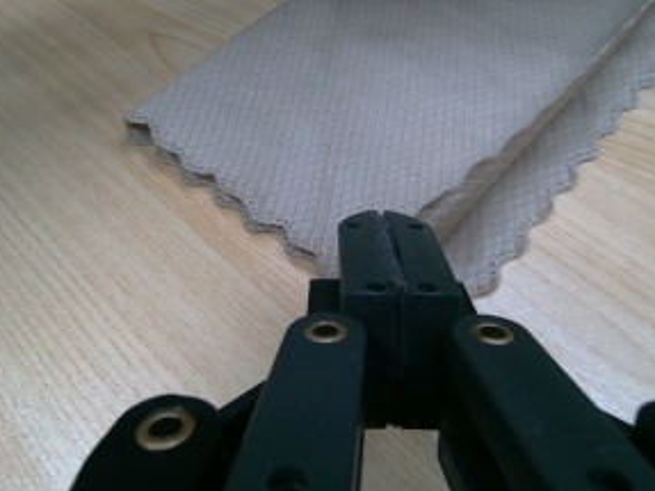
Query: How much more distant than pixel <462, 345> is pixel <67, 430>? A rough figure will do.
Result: 4 cm.
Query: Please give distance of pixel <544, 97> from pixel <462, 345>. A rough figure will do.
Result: 12 cm.
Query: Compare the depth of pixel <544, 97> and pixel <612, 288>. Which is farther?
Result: Pixel <544, 97>.
